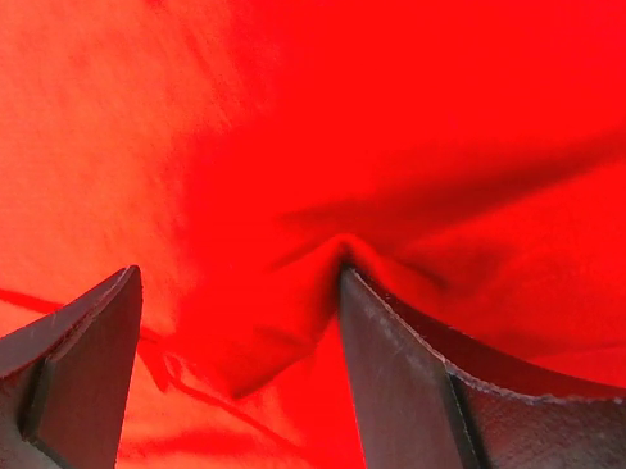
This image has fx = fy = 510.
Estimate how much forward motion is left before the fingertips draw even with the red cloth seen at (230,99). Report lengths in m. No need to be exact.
0.05 m

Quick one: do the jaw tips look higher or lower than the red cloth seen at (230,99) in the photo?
lower

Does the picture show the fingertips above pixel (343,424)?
yes

